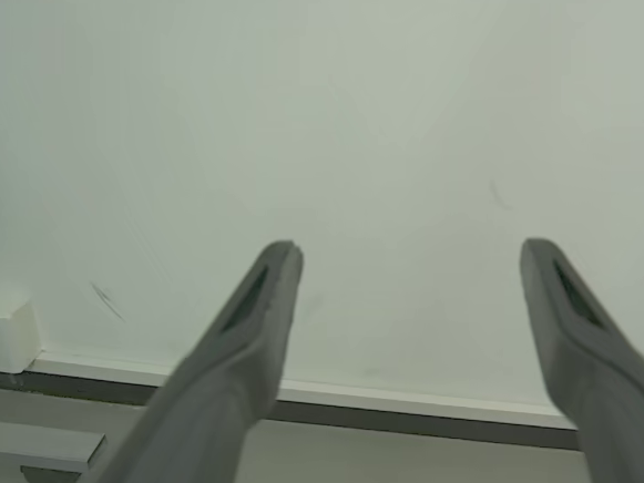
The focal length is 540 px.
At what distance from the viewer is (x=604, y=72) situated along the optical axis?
496mm

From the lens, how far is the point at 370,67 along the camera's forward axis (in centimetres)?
53.9

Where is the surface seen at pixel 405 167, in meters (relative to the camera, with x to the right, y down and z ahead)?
(0.091, -0.081, 0.582)

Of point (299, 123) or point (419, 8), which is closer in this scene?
point (419, 8)

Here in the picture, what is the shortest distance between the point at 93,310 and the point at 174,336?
110mm

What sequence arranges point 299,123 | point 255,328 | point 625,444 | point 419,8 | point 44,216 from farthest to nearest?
1. point 44,216
2. point 299,123
3. point 419,8
4. point 255,328
5. point 625,444

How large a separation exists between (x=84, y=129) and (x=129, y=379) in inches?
13.55

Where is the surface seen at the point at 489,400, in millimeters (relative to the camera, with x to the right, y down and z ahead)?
(225, 214, 717)

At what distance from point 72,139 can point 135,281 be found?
18.9cm

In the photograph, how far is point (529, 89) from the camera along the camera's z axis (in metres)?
0.52

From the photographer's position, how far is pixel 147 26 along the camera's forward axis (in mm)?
564

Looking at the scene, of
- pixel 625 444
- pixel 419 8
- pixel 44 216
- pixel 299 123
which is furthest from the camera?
pixel 44 216

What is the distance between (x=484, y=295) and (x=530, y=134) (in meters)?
0.20

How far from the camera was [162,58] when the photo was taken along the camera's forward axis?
1.893 ft

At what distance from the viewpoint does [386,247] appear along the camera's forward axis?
63.2 centimetres

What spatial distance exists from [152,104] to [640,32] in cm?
50.5

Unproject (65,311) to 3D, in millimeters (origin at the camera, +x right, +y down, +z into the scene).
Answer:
(-333, 91, 764)

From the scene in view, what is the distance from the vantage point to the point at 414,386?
72.7 centimetres

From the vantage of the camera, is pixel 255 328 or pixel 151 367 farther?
pixel 151 367

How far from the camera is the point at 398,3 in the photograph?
1.660 feet

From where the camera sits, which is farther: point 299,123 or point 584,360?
point 299,123

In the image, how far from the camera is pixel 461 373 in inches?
27.74

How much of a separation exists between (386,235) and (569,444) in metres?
0.41
